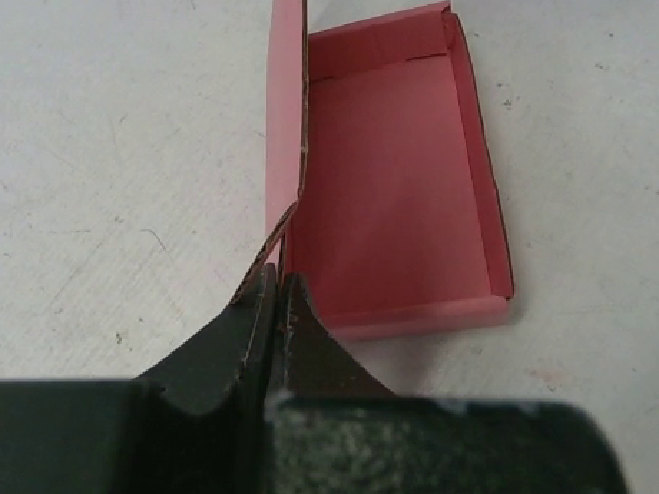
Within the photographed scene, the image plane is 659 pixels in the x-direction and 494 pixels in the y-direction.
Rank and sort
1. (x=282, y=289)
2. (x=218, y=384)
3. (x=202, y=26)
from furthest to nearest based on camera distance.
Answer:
(x=202, y=26), (x=282, y=289), (x=218, y=384)

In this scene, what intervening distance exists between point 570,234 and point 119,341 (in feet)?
0.609

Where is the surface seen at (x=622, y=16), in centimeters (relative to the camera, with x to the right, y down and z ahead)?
(12.2, -9.6, 23.5)

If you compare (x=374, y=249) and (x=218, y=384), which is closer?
(x=218, y=384)

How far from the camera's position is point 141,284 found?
247mm

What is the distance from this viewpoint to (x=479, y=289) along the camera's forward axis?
0.681 feet

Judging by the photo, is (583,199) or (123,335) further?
(123,335)

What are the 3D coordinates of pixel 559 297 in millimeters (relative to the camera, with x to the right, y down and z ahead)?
(80, 17, 202)

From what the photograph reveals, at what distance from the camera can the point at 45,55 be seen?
0.322m

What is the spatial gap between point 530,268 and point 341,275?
0.227 ft

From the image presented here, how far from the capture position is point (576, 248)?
0.675ft

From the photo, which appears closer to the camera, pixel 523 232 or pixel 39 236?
pixel 523 232

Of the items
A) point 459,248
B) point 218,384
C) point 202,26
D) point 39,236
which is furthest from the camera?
point 202,26

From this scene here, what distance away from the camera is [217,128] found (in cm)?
26.8

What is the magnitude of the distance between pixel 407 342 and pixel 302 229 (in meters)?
0.062

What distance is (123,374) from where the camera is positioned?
233 mm

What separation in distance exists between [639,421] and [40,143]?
29.9cm

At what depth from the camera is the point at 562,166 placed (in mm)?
218

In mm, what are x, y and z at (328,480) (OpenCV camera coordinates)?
(0, 12, 31)

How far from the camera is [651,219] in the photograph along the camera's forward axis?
0.666ft

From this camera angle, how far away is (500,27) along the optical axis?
248mm

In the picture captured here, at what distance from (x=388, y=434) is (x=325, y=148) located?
220 mm

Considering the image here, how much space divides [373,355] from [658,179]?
0.397ft
